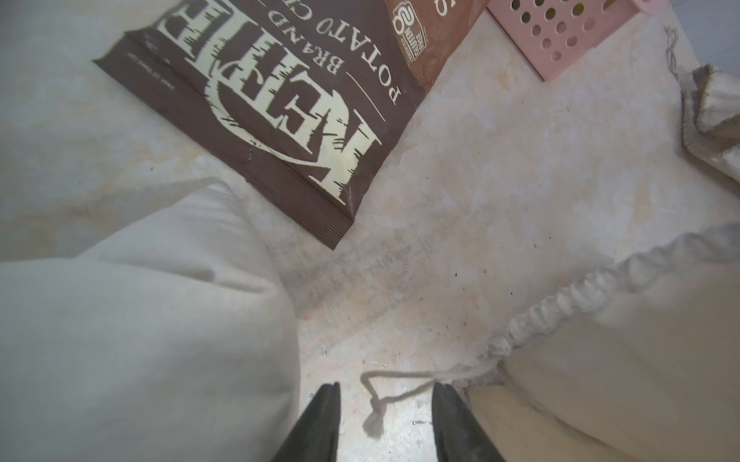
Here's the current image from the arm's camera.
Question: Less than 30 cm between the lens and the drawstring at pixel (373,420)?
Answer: Yes.

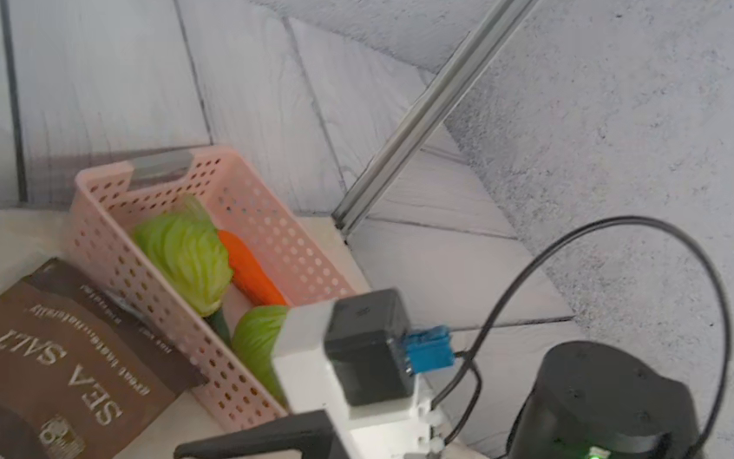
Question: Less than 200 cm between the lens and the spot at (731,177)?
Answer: Yes.

